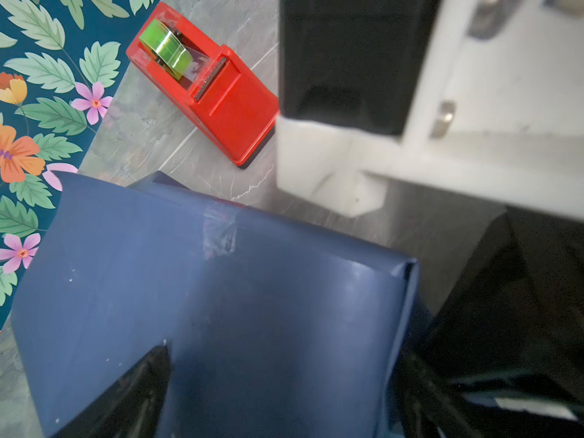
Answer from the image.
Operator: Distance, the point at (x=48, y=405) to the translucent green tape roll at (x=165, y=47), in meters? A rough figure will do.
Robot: 0.23
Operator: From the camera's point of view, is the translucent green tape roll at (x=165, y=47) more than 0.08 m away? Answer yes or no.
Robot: Yes
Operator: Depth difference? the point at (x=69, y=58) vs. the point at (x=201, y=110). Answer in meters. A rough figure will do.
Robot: 0.20
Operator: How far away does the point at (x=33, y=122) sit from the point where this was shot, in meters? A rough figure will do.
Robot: 0.34
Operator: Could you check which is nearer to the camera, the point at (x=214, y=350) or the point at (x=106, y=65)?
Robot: point at (x=214, y=350)
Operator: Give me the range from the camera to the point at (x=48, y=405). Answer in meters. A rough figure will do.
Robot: 0.12
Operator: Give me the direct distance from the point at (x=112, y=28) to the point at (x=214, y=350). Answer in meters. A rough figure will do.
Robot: 0.53
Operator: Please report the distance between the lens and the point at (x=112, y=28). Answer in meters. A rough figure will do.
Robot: 0.39
